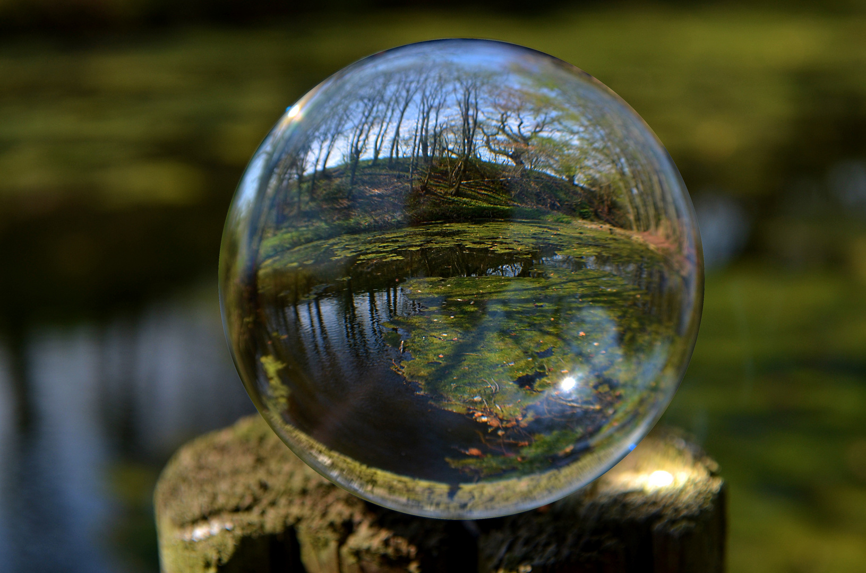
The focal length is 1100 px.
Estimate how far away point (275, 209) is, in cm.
18.6
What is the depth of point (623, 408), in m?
0.191
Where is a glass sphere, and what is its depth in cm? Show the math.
Position in the image: (462, 279)
Endpoints: (220, 265), (701, 293)
Apparent size = √((701 − 220)² + (293 − 265)²) = 482 px
True size ≈ 8.0 cm
Depth = focal length × true size / apparent size = 1100 × 8.0 / 482 = 18.3 cm
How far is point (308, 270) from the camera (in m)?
0.181
